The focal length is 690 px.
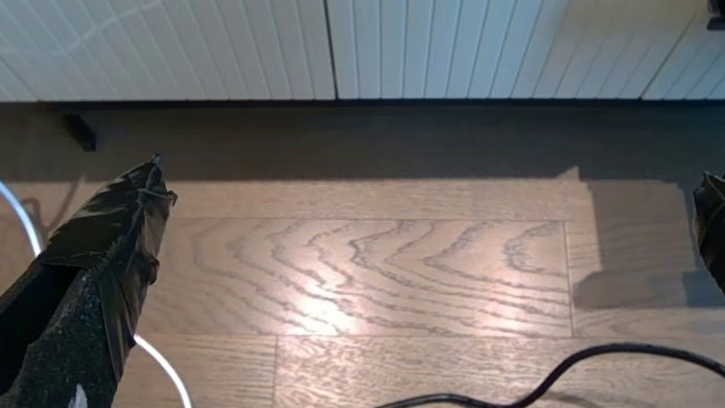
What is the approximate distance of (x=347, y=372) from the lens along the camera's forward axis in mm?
712

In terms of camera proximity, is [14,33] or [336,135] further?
[336,135]

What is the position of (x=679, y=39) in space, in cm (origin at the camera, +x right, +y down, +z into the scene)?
(27.1, -14.0, 59.1)

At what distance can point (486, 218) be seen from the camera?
77.5 centimetres

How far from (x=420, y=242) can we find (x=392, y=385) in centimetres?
15.8

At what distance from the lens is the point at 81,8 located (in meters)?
0.55

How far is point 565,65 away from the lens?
2.062ft

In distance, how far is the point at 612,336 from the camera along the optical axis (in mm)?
725

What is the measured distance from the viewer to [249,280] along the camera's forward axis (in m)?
0.75

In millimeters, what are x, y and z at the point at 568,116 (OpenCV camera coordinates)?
(243, -103, 819)

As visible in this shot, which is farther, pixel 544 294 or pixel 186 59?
pixel 544 294

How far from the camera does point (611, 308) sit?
2.415 ft

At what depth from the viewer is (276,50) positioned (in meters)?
0.61

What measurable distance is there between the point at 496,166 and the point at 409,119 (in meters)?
0.12

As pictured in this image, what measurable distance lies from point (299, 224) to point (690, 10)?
0.44 metres

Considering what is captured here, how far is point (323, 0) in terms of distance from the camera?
54.7 cm

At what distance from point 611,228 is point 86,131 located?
0.60m

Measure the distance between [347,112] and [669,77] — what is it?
35.4 cm

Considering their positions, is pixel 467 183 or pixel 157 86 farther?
pixel 467 183

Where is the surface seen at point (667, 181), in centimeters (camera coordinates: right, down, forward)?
(34.9, -2.6, 78.7)

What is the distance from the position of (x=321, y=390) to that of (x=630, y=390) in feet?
1.04
